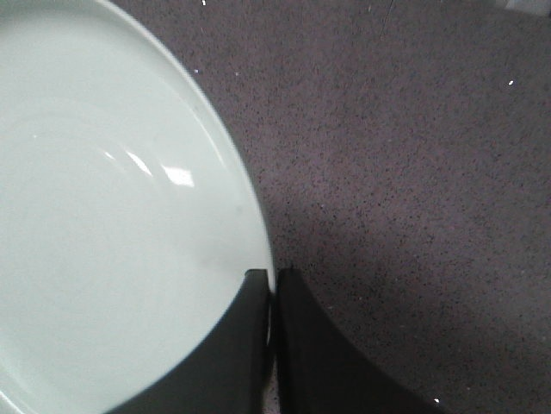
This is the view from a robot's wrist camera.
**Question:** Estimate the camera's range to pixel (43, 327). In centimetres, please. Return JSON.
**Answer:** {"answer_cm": 17.0}

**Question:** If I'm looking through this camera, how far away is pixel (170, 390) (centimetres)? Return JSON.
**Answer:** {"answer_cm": 6.3}

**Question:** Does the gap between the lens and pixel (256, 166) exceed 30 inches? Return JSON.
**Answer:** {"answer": false}

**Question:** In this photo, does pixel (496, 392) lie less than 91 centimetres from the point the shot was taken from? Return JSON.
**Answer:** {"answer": true}

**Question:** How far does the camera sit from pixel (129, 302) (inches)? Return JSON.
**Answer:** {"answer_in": 6.2}

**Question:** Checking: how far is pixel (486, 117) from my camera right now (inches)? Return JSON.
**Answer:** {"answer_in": 19.4}

